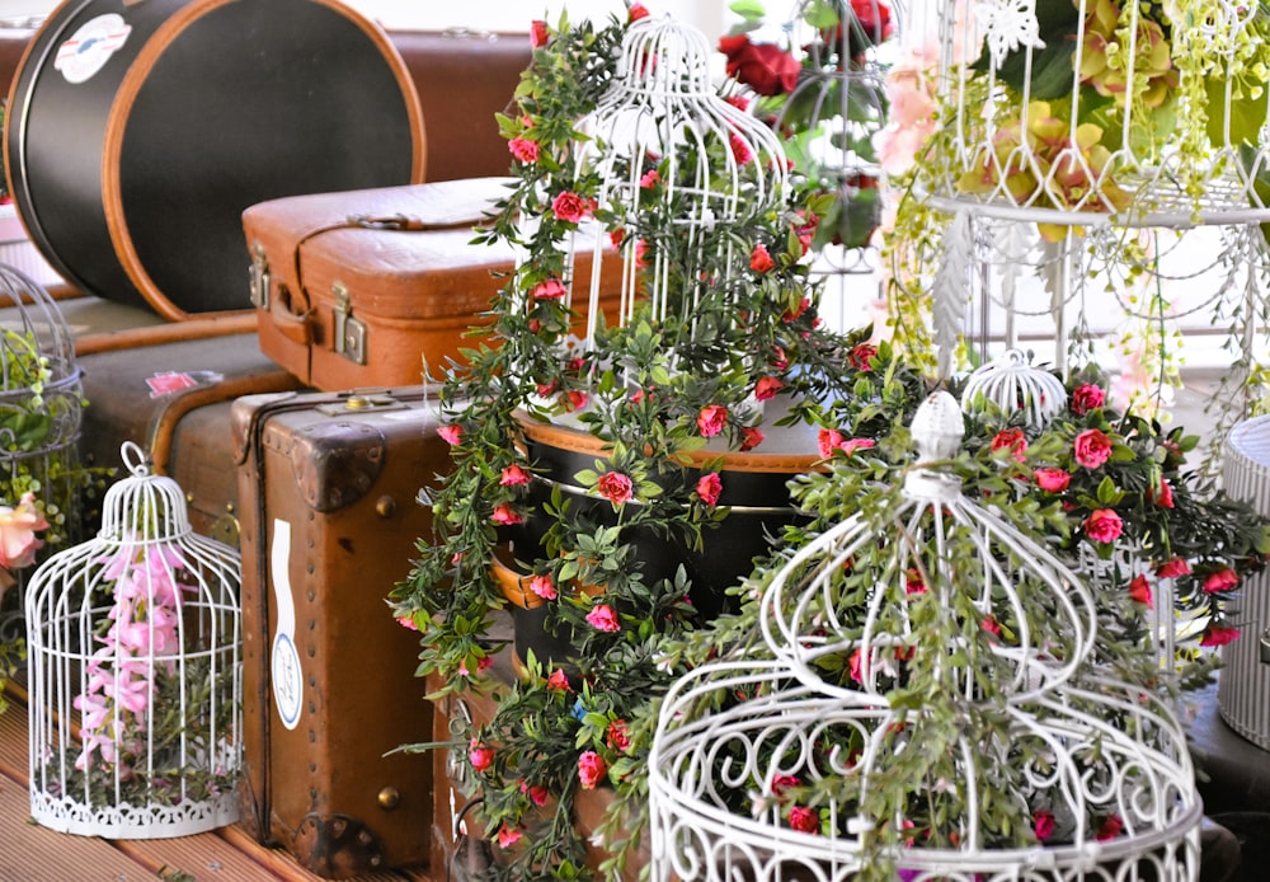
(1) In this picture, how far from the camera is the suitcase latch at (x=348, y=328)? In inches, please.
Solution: 89.1 inches from the camera.
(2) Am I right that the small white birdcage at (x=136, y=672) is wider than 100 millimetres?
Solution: yep
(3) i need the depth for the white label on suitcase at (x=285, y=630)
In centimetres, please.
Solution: The white label on suitcase at (x=285, y=630) sits about 205.2 centimetres away.
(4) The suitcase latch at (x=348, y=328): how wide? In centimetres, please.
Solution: 2.8 centimetres wide.
